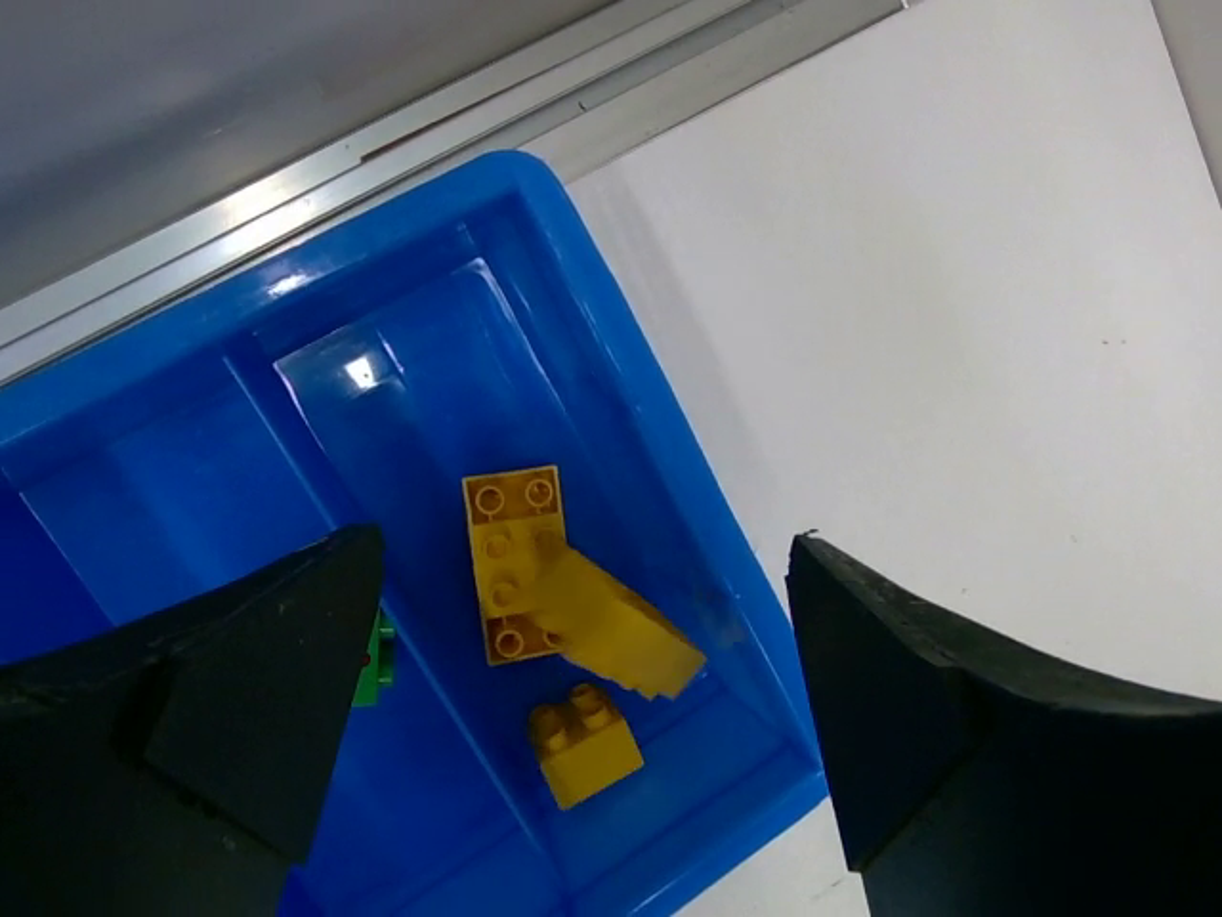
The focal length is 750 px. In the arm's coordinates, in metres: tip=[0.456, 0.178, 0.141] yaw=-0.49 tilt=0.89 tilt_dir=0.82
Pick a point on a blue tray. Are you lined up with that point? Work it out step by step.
Blue tray: pixel (443, 339)
Going straight down, the gripper lands at: (499, 506)
Gap right in the picture ≈ -0.016 m
Gap up in the picture ≈ 0.056 m
Picture right, in the arm's axes = (cos(yaw), sin(yaw)) = (cos(-0.49), sin(-0.49)) = (0.882, -0.471)
Picture up, in the arm's axes = (-sin(yaw), cos(yaw)) = (0.471, 0.882)
Move = gap right × picture right + gap up × picture up = -0.016 × (0.882, -0.471) + 0.056 × (0.471, 0.882) = (0.012, 0.057) m
New position = tip + move = (0.456, 0.178) + (0.012, 0.057) = (0.468, 0.235) m
Distance to move = √(0.012² + 0.057²) = 0.058 m
Lined up (within 0.02 m)? 0.058 ≥ 0.02, so no
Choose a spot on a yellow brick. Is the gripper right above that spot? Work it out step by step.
Yellow brick: pixel (613, 635)
Going straight down, the gripper lands at: (499, 506)
Gap right in the picture ≈ 0.033 m
Gap up in the picture ≈ -0.039 m
Picture right, in the arm's axes = (cos(yaw), sin(yaw)) = (cos(-0.49), sin(-0.49)) = (0.882, -0.471)
Picture up, in the arm's axes = (-sin(yaw), cos(yaw)) = (0.471, 0.882)
Move = gap right × picture right + gap up × picture up = 0.033 × (0.882, -0.471) + (-0.039) × (0.471, 0.882) = (0.011, -0.050) m
New position = tip + move = (0.456, 0.178) + (0.011, -0.050) = (0.467, 0.128) m
Distance to move = √(0.011² + (-0.050)²) = 0.051 m
Lined up (within 0.02 m)? 0.051 ≥ 0.02, so no
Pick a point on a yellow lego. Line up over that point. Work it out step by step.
Yellow lego: pixel (587, 753)
Going straight down, the gripper lands at: (499, 506)
Gap right in the picture ≈ 0.027 m
Gap up in the picture ≈ -0.080 m
Picture right, in the arm's axes = (cos(yaw), sin(yaw)) = (cos(-0.49), sin(-0.49)) = (0.882, -0.471)
Picture up, in the arm's axes = (-sin(yaw), cos(yaw)) = (0.471, 0.882)
Move = gap right × picture right + gap up × picture up = 0.027 × (0.882, -0.471) + (-0.080) × (0.471, 0.882) = (-0.014, -0.083) m
New position = tip + move = (0.456, 0.178) + (-0.014, -0.083) = (0.442, 0.095) m
Distance to move = √((-0.014)² + (-0.083)²) = 0.084 m
Lined up before moving (within 0.02 m)? 0.084 ≥ 0.02, so no
